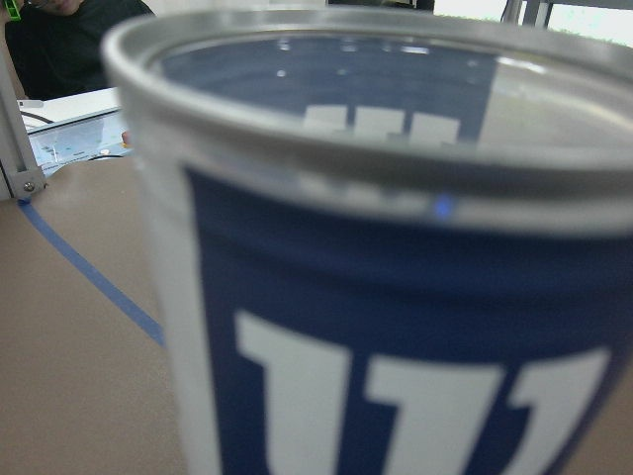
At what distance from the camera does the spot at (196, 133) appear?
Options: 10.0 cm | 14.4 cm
14.4 cm
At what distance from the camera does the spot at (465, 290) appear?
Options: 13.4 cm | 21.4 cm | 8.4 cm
13.4 cm
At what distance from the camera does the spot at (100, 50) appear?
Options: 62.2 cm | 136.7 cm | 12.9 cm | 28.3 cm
136.7 cm
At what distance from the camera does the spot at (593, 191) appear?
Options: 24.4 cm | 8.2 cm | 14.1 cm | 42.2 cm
14.1 cm
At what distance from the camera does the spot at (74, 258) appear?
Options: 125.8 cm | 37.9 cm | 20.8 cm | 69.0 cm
37.9 cm
